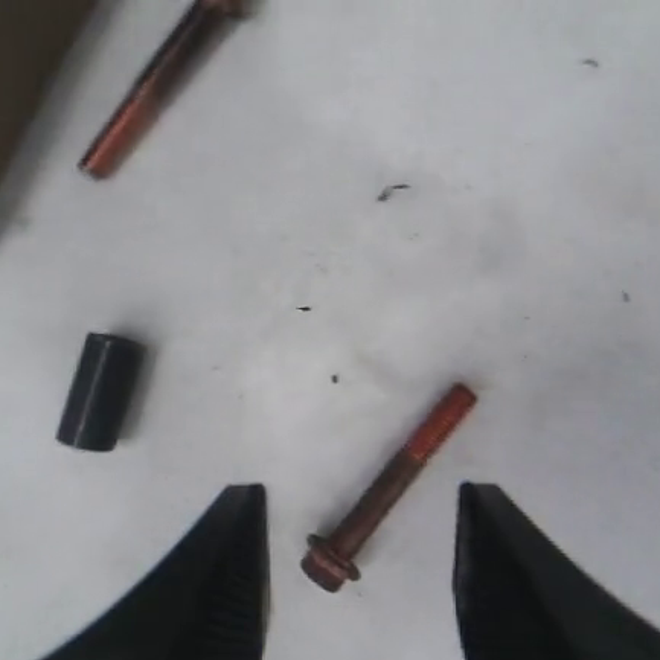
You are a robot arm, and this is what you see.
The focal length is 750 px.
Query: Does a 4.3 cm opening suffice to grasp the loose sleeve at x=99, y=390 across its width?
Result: Yes
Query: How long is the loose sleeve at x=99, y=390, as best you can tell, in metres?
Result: Roughly 0.034 m at its longest.
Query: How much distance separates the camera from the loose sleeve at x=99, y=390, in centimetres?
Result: About 21.9 cm from the camera.
